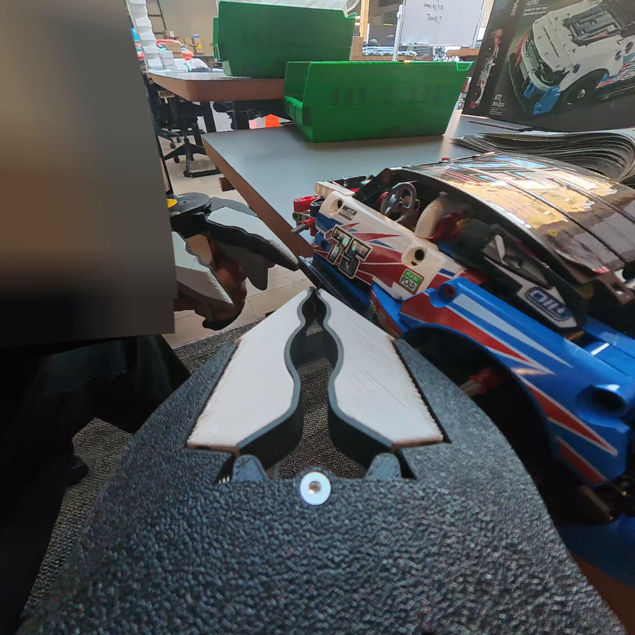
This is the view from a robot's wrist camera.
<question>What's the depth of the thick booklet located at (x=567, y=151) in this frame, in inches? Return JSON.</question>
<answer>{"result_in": 12.8}</answer>
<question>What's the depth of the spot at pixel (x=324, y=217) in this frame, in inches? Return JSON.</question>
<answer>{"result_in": 6.4}</answer>
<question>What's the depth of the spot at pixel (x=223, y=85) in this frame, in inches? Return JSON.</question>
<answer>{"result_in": 20.2}</answer>
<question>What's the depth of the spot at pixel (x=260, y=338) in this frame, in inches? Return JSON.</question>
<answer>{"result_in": 3.8}</answer>
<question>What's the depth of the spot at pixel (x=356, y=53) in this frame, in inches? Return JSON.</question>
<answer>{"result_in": 99.6}</answer>
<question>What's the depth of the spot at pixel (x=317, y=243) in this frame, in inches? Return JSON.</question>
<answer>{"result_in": 6.8}</answer>
